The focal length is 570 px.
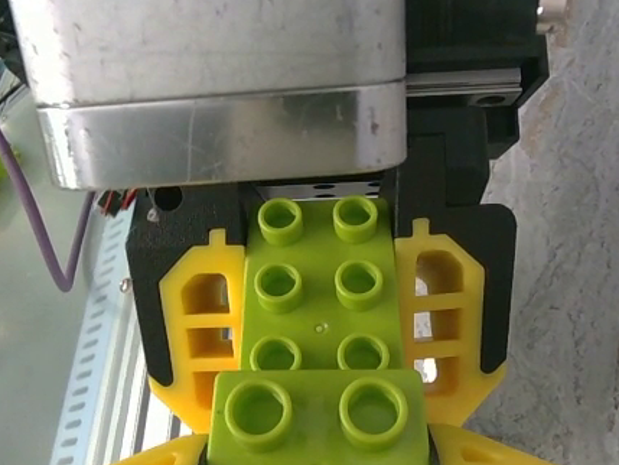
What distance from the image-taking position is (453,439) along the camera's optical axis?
8.3 centimetres

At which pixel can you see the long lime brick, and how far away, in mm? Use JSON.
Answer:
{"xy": [310, 285], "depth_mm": 111}

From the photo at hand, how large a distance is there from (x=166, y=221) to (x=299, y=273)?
31 millimetres

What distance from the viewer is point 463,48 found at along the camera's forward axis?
0.215ft

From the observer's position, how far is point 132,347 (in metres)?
0.34

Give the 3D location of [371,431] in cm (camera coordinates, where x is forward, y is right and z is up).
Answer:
(8.0, 0.9, -2.9)

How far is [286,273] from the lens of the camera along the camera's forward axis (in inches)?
4.41

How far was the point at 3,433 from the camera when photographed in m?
0.40

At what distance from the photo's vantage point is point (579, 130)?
0.717 ft

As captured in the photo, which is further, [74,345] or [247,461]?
[74,345]

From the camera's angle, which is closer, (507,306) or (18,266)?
(507,306)

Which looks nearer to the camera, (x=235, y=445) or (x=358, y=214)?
(x=235, y=445)

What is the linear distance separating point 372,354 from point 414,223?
31 millimetres

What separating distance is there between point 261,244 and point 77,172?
5.9cm

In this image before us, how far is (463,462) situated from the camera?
0.08m

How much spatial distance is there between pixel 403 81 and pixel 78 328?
1.280 feet

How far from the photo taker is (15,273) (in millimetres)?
521

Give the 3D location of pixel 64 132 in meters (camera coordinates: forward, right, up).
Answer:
(0.060, -0.026, 0.011)
